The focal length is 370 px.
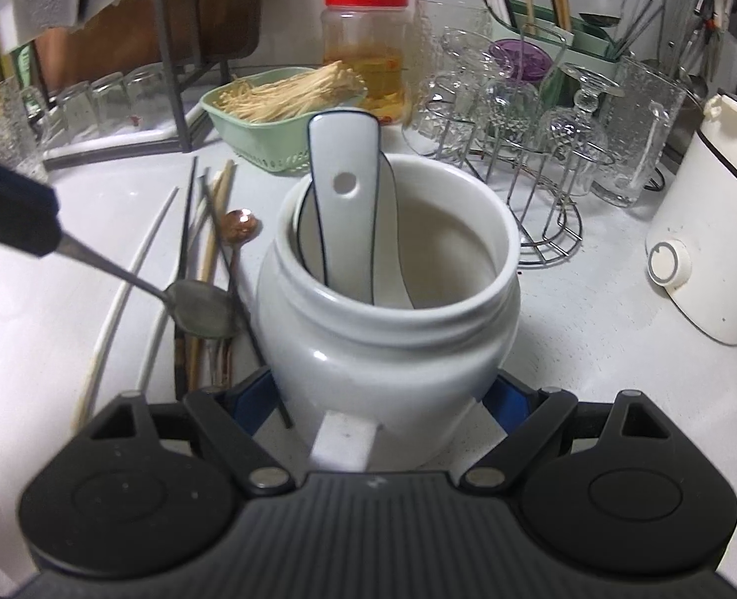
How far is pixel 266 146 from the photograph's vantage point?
0.918 feet

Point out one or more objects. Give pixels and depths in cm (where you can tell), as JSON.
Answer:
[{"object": "metal spoon", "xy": [201, 306]}, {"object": "white chopstick", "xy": [124, 294], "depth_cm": 22.4}, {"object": "white ceramic jar", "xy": [389, 378], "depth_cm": 7.7}, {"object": "copper-coloured spoon", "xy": [241, 226], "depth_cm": 26.0}]

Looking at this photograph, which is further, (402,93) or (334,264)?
(402,93)

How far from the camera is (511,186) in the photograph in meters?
0.310

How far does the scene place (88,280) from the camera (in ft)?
0.751

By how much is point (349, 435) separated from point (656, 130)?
34.7cm

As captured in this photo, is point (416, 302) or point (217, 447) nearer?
point (217, 447)

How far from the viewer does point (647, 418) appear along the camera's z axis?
6.7cm

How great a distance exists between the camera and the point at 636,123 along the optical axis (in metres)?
0.235

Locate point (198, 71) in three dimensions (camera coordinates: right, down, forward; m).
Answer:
(-0.194, -0.252, 0.322)

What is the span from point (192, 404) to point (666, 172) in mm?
644

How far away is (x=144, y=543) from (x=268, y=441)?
140mm

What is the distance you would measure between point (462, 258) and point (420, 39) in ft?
1.087

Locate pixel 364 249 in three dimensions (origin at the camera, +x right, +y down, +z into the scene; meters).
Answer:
(-0.001, -0.012, 0.090)

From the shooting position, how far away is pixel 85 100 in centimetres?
32.9

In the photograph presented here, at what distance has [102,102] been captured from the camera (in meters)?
0.327

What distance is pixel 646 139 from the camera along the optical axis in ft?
0.774

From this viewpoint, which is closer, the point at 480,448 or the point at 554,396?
the point at 554,396
